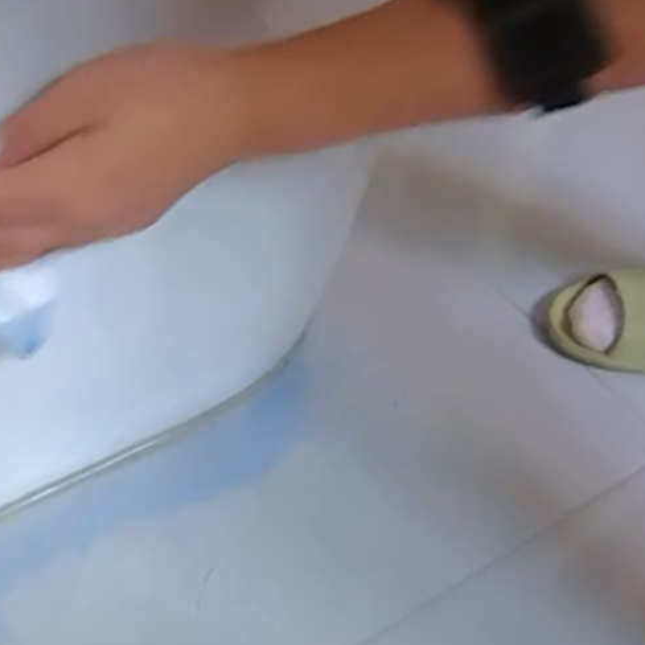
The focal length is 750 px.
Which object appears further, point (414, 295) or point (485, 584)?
point (414, 295)

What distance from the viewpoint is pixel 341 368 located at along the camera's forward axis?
0.621 m

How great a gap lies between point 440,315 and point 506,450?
0.461 feet

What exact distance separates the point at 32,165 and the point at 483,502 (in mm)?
406

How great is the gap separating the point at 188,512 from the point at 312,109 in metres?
0.322

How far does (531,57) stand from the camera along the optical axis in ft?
0.860

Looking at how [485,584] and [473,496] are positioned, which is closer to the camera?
[485,584]

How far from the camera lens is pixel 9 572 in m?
0.452

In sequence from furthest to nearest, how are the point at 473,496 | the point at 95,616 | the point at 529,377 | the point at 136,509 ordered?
the point at 529,377, the point at 473,496, the point at 136,509, the point at 95,616

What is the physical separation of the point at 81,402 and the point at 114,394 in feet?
0.077

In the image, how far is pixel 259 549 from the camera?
499 millimetres

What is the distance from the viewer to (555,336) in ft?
2.158

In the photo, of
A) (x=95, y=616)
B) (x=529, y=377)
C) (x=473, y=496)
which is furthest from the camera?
(x=529, y=377)

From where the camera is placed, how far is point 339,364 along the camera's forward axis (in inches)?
24.55

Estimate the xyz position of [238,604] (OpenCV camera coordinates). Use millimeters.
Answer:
(-53, 174, 468)

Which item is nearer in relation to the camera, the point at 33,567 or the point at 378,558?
the point at 33,567

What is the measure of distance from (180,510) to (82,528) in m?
0.065

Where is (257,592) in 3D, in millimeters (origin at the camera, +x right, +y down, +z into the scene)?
(-42, 169, 476)

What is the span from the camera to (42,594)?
0.448 metres

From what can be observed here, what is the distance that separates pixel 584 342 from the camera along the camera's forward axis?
2.105 ft

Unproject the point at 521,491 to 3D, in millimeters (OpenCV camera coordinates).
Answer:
(142, 122, 565)

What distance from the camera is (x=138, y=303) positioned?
0.530m

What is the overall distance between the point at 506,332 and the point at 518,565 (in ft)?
0.740
